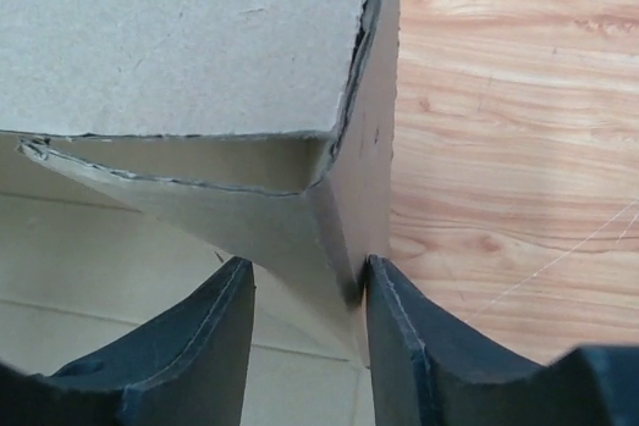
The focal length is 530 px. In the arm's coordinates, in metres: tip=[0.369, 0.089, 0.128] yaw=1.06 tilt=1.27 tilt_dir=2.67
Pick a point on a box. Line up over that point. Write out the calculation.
Box: at (116, 65)
Going straight down, the gripper lands at: (286, 272)
Offset right in the picture ≈ -0.019 m
Offset up in the picture ≈ 0.020 m
Picture right, in the arm's axes = (cos(yaw), sin(yaw)) = (cos(1.06), sin(1.06)) = (0.489, 0.872)
Picture up, in the arm's axes = (-sin(yaw), cos(yaw)) = (-0.872, 0.489)
Move = offset right × picture right + offset up × picture up = -0.019 × (0.489, 0.872) + 0.020 × (-0.872, 0.489) = (-0.027, -0.007) m
Target = tip + move = (0.369, 0.089) + (-0.027, -0.007) = (0.342, 0.082) m
Length of the move = √((-0.027)² + (-0.007)²) = 0.028 m
Lined up already (within 0.02 m)? 0.028 ≥ 0.02, so no
